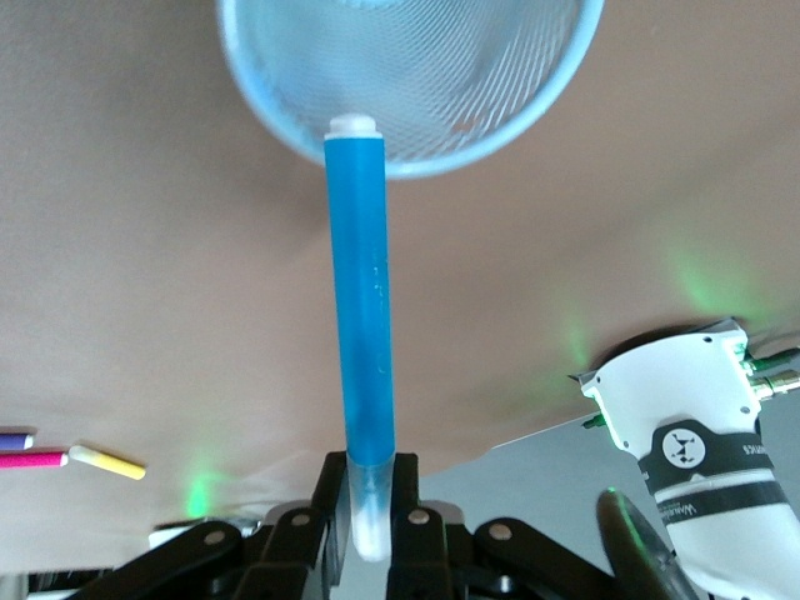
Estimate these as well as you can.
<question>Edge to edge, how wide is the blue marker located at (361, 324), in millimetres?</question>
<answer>about 14 mm</answer>
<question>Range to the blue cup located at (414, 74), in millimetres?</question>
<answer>about 159 mm</answer>
